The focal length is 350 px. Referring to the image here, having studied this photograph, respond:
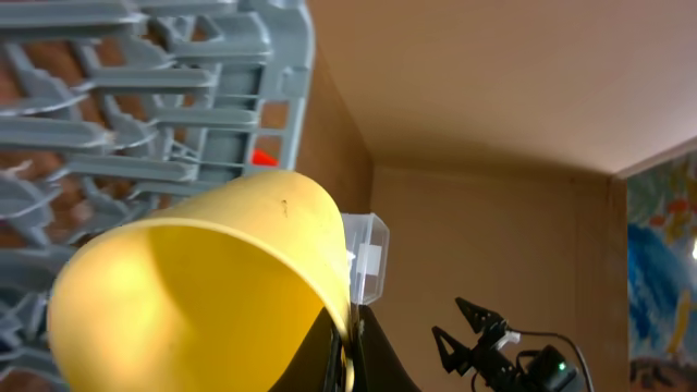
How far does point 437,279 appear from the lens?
110.3 cm

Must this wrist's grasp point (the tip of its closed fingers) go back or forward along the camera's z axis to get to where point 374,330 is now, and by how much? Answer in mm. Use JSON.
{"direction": "back", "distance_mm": 20}

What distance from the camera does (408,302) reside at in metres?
1.110

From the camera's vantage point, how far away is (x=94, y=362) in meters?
0.102

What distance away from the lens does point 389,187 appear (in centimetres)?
118.7

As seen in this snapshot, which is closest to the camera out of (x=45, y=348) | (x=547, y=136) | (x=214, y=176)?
(x=45, y=348)

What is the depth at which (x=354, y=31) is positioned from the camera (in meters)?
0.536

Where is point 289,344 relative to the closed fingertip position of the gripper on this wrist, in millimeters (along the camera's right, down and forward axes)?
(-22, 24, 42)

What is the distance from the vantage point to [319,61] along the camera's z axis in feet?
1.911

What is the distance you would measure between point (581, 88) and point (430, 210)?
0.612 meters

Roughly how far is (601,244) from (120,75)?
123.4 cm

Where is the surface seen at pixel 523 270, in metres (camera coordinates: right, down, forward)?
(0.526, 0.223, 1.062)

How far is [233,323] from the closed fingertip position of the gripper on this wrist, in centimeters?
6.5

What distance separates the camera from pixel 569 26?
1.474ft

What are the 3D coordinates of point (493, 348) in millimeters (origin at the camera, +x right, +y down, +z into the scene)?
(252, 265, 611)

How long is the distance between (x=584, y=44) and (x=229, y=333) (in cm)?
56.5

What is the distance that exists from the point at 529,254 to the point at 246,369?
110.7cm

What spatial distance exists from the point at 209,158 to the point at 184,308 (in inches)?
7.46

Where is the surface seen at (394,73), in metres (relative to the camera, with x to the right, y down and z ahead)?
(0.082, -0.221, 0.632)

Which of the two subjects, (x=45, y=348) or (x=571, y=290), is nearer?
(x=45, y=348)

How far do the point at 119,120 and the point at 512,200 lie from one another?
109.0cm

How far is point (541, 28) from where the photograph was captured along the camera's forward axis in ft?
1.515

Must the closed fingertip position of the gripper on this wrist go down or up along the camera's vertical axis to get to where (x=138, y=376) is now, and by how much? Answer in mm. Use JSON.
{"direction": "down", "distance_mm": 23}

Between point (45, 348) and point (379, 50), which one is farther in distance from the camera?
point (379, 50)

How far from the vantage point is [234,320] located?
0.140m

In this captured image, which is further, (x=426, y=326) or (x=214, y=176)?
(x=426, y=326)

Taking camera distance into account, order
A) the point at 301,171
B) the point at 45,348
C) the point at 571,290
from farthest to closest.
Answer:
the point at 571,290
the point at 301,171
the point at 45,348
